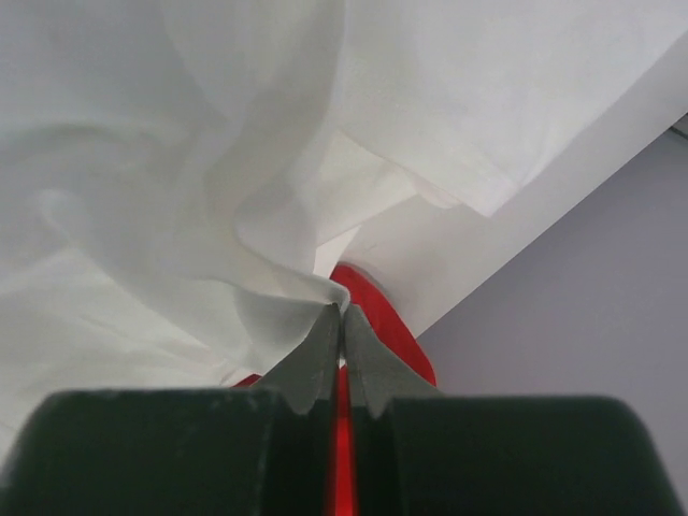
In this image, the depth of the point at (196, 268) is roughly 16.5 cm.
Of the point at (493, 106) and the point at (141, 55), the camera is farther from the point at (493, 106).
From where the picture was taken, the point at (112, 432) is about 3.2 cm away.
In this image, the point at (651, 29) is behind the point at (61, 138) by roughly 4.1 cm.
